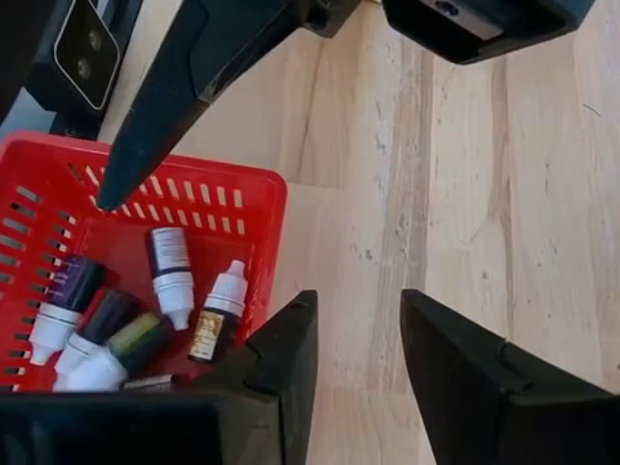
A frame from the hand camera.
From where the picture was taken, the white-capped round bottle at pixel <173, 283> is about 184mm away.
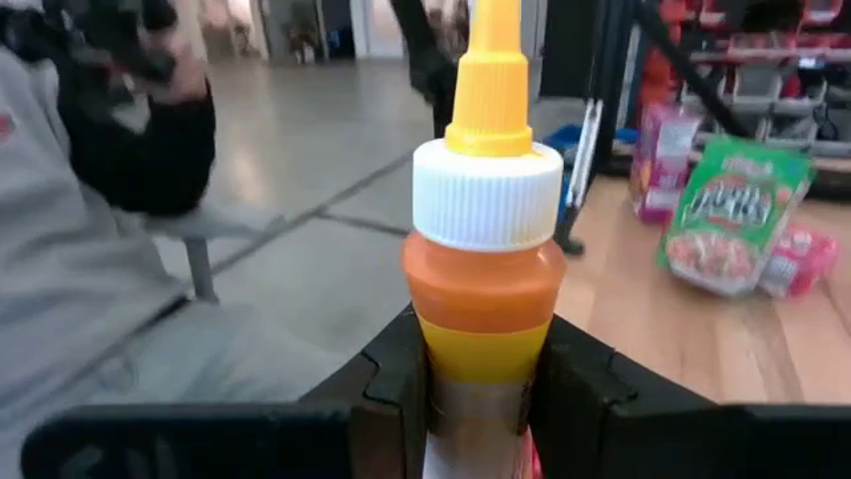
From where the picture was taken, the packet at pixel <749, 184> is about 354mm away.
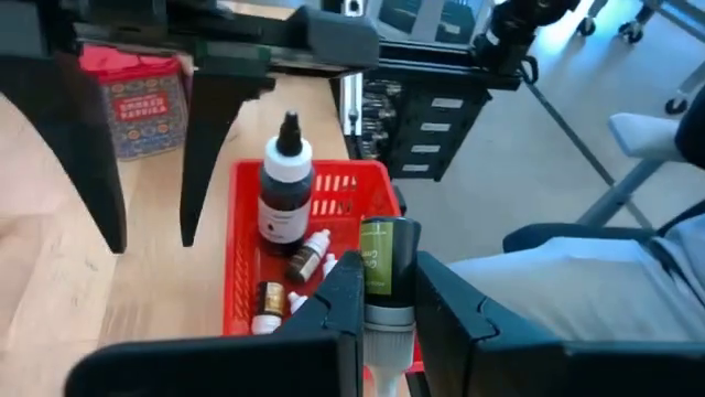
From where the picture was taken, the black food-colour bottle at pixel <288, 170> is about 205mm away.
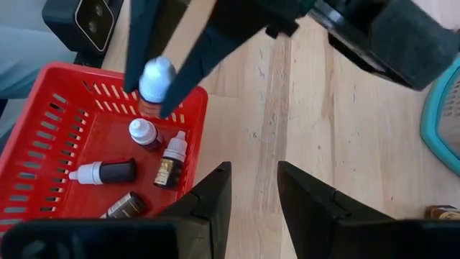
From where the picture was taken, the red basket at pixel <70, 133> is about 181mm away.
